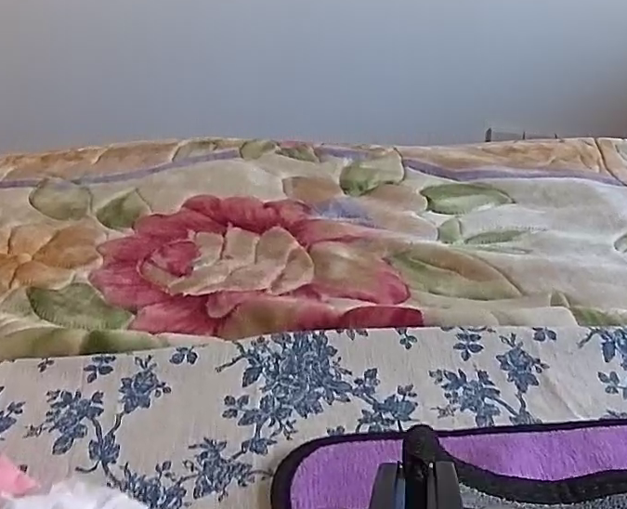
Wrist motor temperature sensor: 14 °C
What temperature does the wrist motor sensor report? 14 °C
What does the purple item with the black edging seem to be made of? Soft fabric
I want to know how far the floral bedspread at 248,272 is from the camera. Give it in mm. Depth: 564 mm.
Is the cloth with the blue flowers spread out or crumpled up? Spread out
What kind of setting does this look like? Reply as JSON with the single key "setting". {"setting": "bed"}
